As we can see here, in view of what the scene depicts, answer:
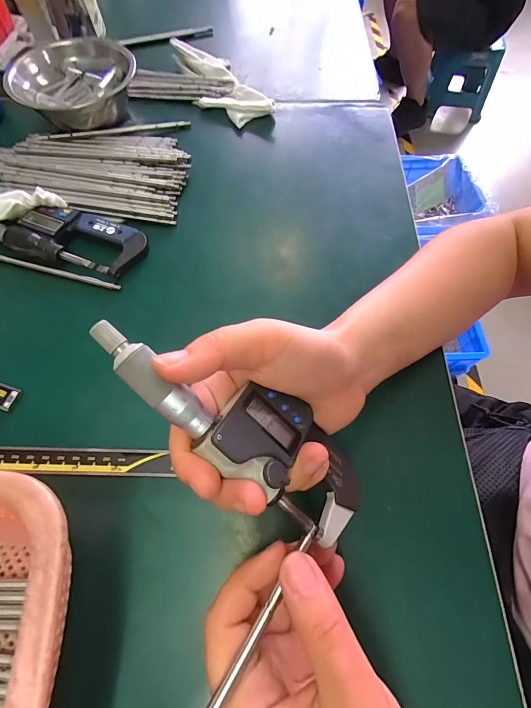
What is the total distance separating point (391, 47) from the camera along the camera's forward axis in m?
1.308

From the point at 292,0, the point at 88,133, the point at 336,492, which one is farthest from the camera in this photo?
the point at 292,0

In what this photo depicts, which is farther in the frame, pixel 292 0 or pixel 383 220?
pixel 292 0

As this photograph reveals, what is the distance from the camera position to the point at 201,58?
0.399 meters

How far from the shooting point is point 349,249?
31.8cm

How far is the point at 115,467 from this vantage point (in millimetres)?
238

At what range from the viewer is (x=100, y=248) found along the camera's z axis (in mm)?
315

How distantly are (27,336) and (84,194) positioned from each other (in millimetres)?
142

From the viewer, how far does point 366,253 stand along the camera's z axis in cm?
31.5

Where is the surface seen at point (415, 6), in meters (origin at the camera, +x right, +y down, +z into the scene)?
(0.473, -1.098, 1.019)

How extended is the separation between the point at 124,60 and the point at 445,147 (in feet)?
5.621

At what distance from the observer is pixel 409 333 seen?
21.4 centimetres

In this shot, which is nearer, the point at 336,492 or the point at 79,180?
the point at 336,492

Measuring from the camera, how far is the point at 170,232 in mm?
325

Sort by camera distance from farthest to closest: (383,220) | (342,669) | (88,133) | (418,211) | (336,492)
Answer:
(418,211) > (88,133) > (383,220) > (336,492) > (342,669)

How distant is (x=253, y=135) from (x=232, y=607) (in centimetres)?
40.9

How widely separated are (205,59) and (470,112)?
169.0 centimetres

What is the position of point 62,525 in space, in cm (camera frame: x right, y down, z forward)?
(-9.0, 7.6, 16.5)

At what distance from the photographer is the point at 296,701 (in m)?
0.146

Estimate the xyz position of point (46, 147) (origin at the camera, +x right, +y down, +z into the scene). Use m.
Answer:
(-0.218, -0.208, 0.345)

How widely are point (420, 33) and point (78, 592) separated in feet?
5.549

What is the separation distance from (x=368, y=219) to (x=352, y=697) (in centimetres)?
32.9

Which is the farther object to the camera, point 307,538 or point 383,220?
point 383,220
